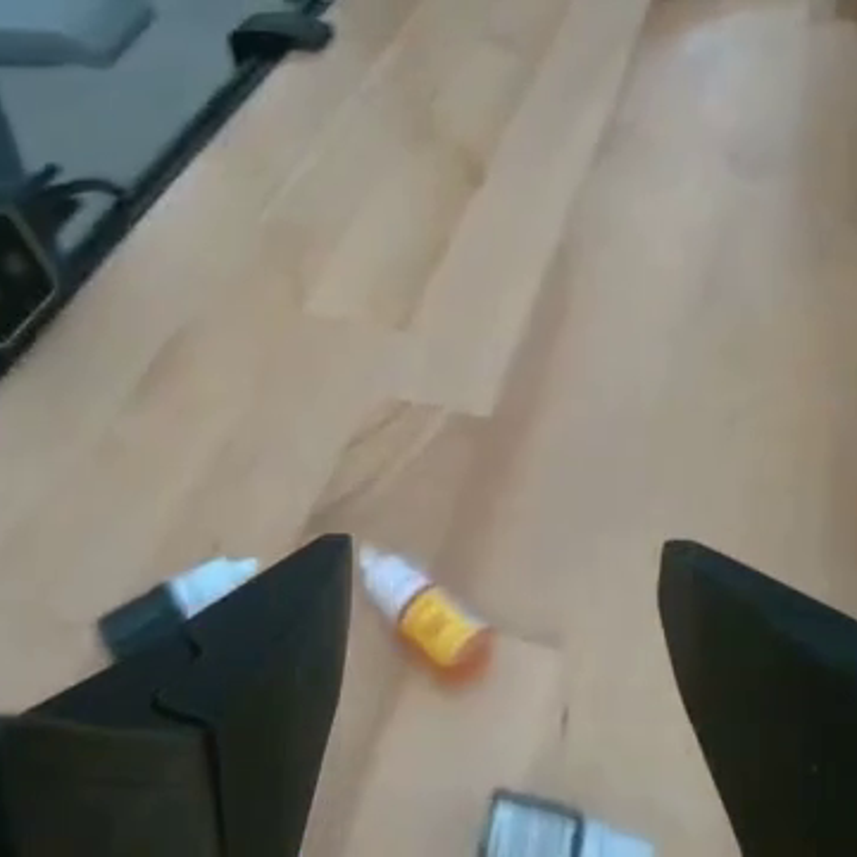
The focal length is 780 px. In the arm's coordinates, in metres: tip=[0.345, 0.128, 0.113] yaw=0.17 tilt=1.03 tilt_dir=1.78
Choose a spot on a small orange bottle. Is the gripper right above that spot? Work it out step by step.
Small orange bottle: at (441, 629)
Where the gripper would land: (512, 782)
Gap right in the image ≈ -0.019 m
Gap up in the image ≈ 0.040 m
Image right, in the arm's axes = (cos(yaw), sin(yaw)) = (cos(0.17), sin(0.17)) = (0.986, 0.169)
Image up, in the arm's axes = (-sin(yaw), cos(yaw)) = (-0.169, 0.986)
Move = gap right × image right + gap up × image up = -0.019 × (0.986, 0.169) + 0.040 × (-0.169, 0.986) = (-0.025, 0.036) m
New position = tip + move = (0.345, 0.128) + (-0.025, 0.036) = (0.320, 0.164) m
Length of the move = √((-0.025)² + 0.036²) = 0.044 m
Lined up (within 0.02 m)? 0.044 ≥ 0.02, so no
